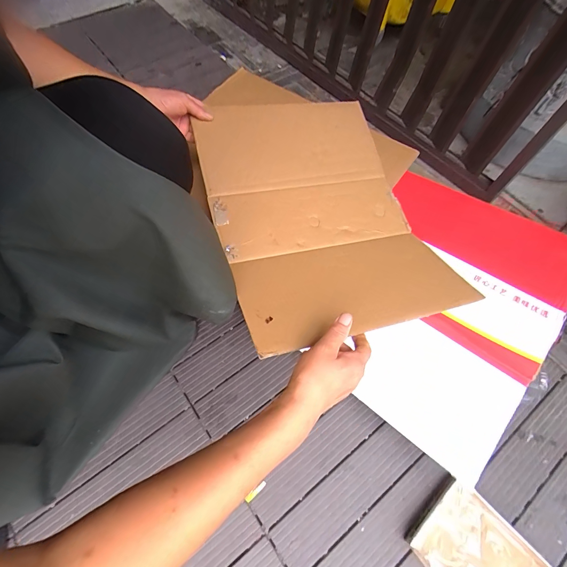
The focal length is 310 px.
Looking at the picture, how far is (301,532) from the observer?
45.4 centimetres

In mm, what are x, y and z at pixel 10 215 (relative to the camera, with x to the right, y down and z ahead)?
(-208, -51, 234)

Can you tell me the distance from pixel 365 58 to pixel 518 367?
778 mm

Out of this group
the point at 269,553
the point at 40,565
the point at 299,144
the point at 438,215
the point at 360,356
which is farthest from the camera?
the point at 438,215

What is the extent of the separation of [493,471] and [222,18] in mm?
1469

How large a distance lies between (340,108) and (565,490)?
0.79 meters

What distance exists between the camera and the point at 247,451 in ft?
0.89

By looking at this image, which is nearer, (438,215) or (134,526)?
(134,526)

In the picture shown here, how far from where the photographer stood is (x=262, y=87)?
836 mm

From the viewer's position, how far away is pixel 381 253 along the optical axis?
1.790 ft

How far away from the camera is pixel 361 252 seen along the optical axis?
551mm

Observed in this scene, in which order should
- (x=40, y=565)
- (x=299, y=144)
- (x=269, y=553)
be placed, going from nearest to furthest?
(x=40, y=565)
(x=269, y=553)
(x=299, y=144)

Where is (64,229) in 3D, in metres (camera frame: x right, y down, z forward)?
(-0.175, -0.043, 0.245)

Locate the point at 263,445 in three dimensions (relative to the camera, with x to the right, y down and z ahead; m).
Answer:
(-0.018, 0.146, 0.277)

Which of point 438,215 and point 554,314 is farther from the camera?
point 438,215

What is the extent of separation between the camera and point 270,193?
560mm

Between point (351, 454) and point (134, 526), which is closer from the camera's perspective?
point (134, 526)

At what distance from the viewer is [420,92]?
785mm

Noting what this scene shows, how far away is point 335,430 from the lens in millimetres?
513

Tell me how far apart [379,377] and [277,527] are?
0.27m

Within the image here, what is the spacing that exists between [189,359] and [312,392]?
1.045 ft

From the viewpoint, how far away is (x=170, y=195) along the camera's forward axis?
25.6 centimetres

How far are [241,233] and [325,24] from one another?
41.89 inches
